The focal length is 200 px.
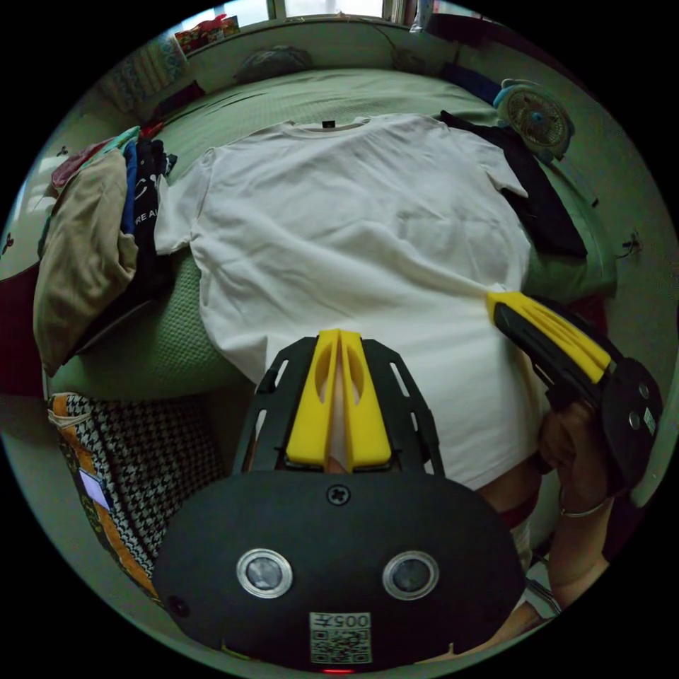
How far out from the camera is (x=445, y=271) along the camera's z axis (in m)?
0.206

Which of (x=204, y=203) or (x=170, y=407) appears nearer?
(x=204, y=203)

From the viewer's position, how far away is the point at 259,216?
0.215 meters

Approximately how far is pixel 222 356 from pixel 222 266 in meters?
0.113

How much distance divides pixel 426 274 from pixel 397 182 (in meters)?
0.147

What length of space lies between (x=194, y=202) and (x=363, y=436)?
38.3 cm

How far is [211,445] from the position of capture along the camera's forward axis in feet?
1.917

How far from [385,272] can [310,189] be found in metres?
0.160

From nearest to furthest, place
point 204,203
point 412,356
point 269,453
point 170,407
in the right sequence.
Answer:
point 269,453
point 412,356
point 204,203
point 170,407

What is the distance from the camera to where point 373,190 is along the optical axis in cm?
21.5

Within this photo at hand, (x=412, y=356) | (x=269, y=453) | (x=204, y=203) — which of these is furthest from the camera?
(x=204, y=203)

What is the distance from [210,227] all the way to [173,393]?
0.255 m

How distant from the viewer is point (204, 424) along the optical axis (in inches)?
22.85

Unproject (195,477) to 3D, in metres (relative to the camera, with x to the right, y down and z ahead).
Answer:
(-0.481, 0.427, 0.456)

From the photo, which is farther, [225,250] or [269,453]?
[225,250]

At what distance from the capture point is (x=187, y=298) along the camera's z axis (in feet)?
0.696

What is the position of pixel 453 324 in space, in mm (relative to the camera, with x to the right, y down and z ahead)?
(120, -24, 197)

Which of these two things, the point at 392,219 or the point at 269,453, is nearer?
the point at 269,453

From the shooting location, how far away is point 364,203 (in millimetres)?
213

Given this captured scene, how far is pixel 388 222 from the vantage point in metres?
0.209

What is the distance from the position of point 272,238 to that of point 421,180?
0.229m

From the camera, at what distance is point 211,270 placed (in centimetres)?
21.1

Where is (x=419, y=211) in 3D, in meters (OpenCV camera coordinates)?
(0.099, -0.173, 0.211)
